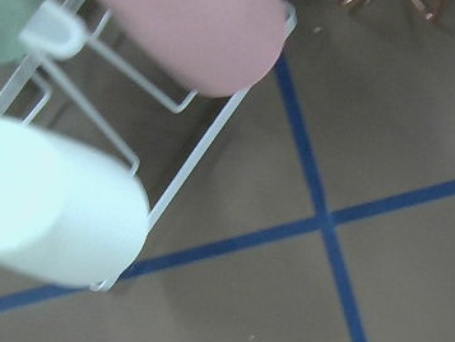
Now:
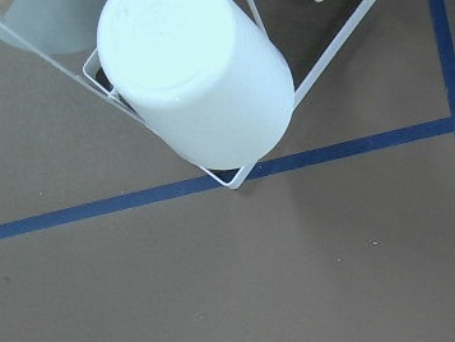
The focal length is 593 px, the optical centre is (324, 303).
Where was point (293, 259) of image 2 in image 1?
out of view
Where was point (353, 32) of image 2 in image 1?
[219, 136]
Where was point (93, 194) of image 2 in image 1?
out of view
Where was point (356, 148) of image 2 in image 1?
[227, 247]
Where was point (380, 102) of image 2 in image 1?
[248, 203]
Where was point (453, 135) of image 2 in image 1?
[319, 233]
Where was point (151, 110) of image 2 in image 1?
out of view
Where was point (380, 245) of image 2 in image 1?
[255, 341]
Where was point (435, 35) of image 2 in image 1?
[296, 138]
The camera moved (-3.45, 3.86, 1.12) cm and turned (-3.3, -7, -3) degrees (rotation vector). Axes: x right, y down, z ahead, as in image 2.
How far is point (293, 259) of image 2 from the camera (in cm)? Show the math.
Match in image 1: out of view, so can't triangulate
Estimated depth ~ 39.3 cm
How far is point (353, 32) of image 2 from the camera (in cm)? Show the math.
Match in image 1: (219, 136)
Lens distortion: small
Corrected for the turn = (219, 136) rotated by (3.3, 7, 3) degrees = (301, 98)
Shift in y = 98 - 32 = 66 px
Pixels from centre = 98 - 303 = -205 px
Depth = (focal length * move down - pixels from centre * move ahead) / shift = (593 * 3.86 - (-205) * 1.12) / 66 = (2288.98 - (-229.6)) / 66 = 2518.58 / 66 = 38.2 cm
